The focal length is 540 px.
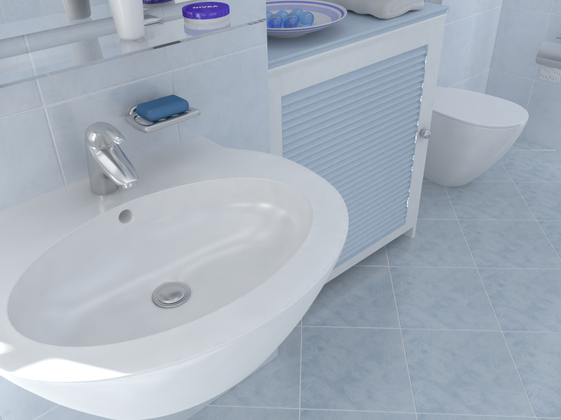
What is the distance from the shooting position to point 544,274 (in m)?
2.06

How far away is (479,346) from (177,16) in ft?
4.55

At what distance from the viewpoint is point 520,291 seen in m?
1.98

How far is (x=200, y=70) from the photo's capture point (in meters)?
1.11

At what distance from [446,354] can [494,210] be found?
36.7 inches

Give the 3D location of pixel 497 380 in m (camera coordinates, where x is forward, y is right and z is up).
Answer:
(1.65, 0.66, -0.52)

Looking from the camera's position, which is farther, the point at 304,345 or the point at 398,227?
the point at 398,227

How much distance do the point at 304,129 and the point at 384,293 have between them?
753 millimetres

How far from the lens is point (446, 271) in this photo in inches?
82.0

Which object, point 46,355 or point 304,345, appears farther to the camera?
point 304,345

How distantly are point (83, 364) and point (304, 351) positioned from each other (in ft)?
3.90

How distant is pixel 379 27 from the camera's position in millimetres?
1580

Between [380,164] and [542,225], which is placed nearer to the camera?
[380,164]

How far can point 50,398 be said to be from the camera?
27.1 inches

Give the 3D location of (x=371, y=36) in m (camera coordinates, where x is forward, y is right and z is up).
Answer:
(1.58, 0.26, 0.50)

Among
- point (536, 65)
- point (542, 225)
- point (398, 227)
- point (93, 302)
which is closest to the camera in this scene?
point (93, 302)

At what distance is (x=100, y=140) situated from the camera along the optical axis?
0.89m

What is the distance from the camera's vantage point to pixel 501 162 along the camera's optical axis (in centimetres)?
280

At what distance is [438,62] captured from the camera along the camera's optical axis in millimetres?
1871

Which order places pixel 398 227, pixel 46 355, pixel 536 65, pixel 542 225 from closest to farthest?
pixel 46 355 < pixel 398 227 < pixel 542 225 < pixel 536 65

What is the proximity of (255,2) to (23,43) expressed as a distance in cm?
48

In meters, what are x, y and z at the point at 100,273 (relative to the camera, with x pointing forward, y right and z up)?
(0.93, -0.31, -0.11)

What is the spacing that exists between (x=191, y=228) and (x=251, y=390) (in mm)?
790
